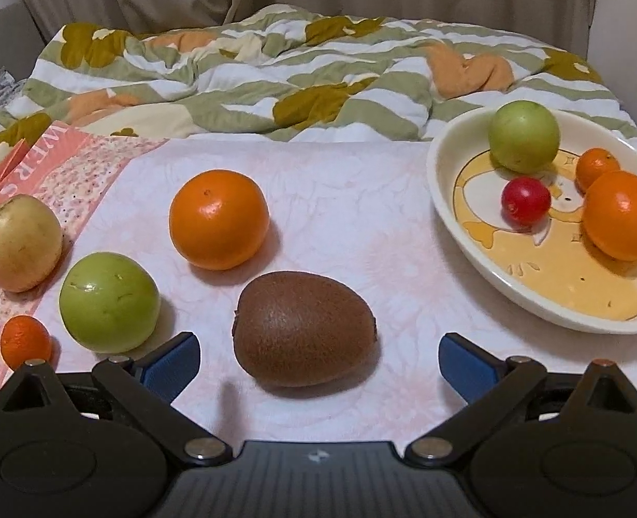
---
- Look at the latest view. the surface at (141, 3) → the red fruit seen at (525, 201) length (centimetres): 141.7
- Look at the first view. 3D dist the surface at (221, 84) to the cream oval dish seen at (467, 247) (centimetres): 76.7
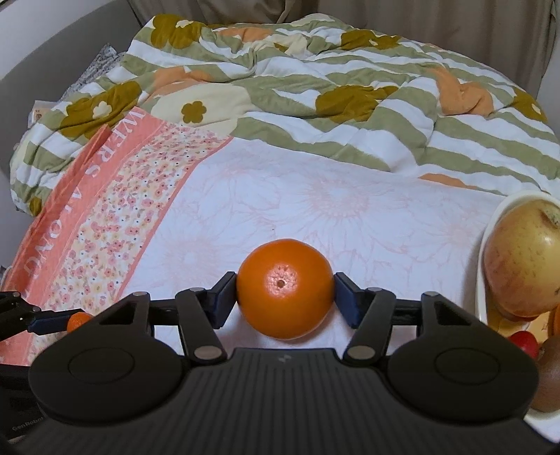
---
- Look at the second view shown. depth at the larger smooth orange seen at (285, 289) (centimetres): 11.9
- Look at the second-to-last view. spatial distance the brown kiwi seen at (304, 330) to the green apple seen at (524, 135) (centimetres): 19.0
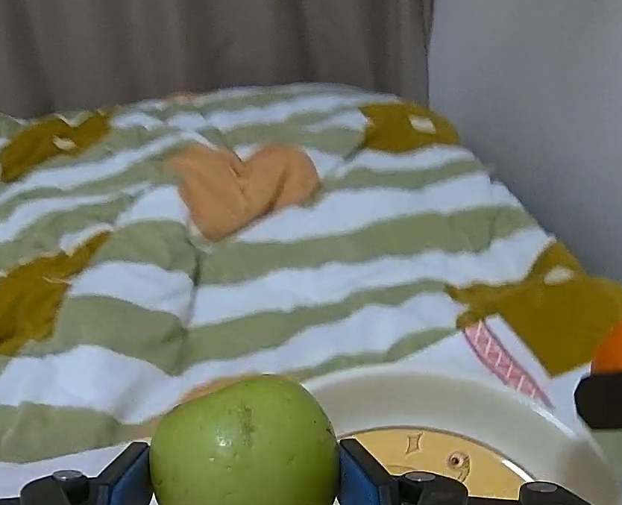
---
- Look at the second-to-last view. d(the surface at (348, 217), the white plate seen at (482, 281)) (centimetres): 11.3
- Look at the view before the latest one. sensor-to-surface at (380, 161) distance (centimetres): 41.9
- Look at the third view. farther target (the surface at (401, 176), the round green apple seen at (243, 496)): surface at (401, 176)
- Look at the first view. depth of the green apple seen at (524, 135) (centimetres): 21.9
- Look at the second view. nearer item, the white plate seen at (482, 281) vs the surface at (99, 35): white plate seen at (482, 281)
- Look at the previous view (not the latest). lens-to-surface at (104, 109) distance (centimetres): 68.2
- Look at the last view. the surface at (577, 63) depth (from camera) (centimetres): 79.0
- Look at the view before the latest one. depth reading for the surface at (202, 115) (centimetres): 58.8
